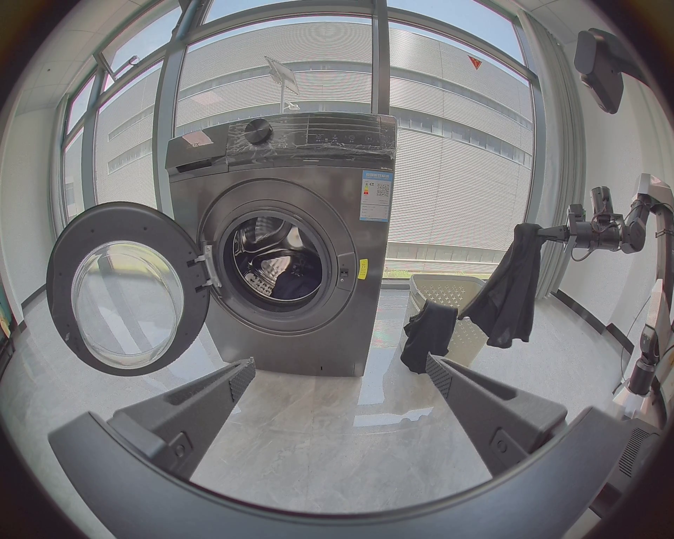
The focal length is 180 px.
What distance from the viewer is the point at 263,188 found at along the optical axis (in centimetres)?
38.0

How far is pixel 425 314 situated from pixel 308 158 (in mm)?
533

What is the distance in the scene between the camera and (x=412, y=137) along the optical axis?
961 mm

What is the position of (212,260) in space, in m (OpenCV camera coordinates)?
(-0.353, -0.026, 0.458)

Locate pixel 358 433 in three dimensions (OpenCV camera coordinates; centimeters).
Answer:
(6.9, 52.8, 45.8)

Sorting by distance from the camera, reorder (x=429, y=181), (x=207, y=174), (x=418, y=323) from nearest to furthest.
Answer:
(x=207, y=174) < (x=418, y=323) < (x=429, y=181)

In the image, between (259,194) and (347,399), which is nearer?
(259,194)

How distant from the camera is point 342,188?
37.4 centimetres

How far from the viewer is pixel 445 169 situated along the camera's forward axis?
1.038 m

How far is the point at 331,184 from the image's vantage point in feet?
1.215

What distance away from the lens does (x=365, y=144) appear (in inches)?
12.83

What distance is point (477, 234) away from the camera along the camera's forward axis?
1.229m

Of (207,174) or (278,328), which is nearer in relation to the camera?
(207,174)

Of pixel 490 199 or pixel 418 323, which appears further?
pixel 490 199

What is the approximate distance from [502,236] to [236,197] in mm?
1880

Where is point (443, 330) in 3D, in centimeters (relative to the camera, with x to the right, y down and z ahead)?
(33.7, 19.4, 51.0)

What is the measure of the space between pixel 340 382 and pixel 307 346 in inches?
8.83

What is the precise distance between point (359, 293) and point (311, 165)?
0.331 meters

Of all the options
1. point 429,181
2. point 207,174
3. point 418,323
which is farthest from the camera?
point 429,181

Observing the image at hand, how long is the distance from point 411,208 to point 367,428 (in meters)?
1.227

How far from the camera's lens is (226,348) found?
23.82 inches

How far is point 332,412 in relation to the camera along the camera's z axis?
529mm

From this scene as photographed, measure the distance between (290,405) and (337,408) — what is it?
0.549 feet
